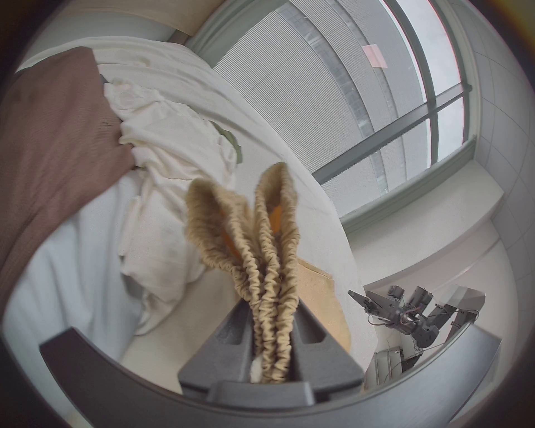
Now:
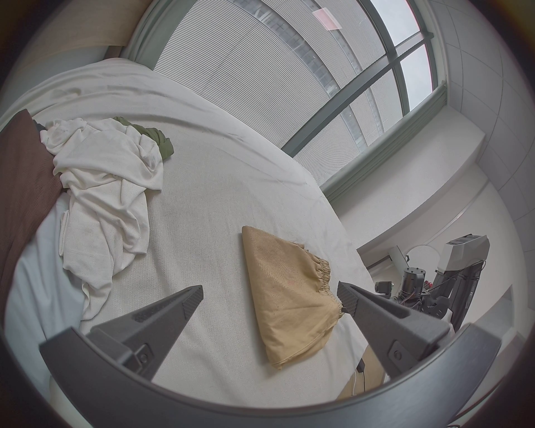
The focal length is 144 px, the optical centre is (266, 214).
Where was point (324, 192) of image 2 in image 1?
[342, 225]
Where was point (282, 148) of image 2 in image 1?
[313, 175]
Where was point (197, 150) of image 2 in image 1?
[256, 163]
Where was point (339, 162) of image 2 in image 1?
[362, 198]
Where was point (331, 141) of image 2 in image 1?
[359, 177]
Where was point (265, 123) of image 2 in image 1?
[302, 147]
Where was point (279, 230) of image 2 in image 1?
[314, 259]
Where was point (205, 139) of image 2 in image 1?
[261, 153]
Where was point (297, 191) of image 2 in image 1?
[325, 221]
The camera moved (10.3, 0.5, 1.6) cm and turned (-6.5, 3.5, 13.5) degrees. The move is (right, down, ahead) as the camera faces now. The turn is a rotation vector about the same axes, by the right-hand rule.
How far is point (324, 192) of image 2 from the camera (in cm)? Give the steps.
Match in image 1: (342, 225)
Lens distortion: small
Without the rotation = (342, 225) rotated by (6.5, -3.5, -13.5) degrees = (330, 192)
Parallax in x = 330 - 324 = 6 px, too small to triangulate
Estimated depth: about 180.3 cm
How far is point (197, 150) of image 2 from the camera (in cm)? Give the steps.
Match in image 1: (256, 163)
Lens distortion: too large to triangulate
Estimated depth: about 36.0 cm
